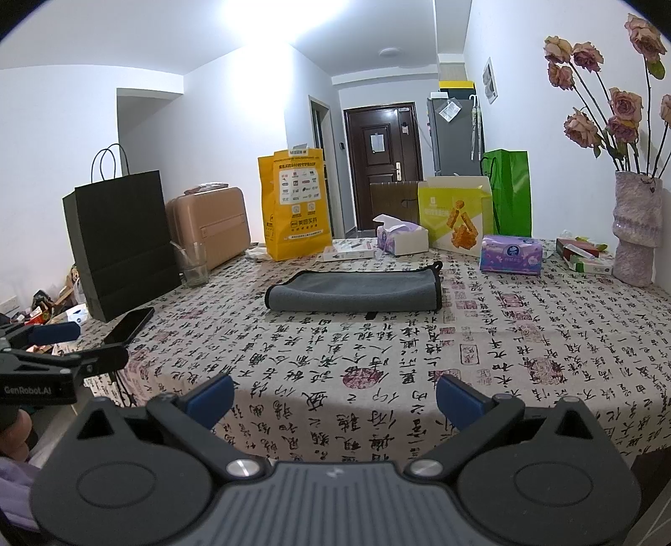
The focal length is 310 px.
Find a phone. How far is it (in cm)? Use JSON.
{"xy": [136, 319], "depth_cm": 55.0}
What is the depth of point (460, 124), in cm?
273.6
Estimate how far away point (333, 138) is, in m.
4.314
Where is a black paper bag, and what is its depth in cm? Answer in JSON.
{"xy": [117, 222], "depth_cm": 58.2}
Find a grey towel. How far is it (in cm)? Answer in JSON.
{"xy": [411, 292], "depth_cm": 46.9}
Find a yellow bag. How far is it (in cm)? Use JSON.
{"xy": [294, 205], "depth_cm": 81.2}
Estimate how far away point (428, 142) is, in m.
4.404
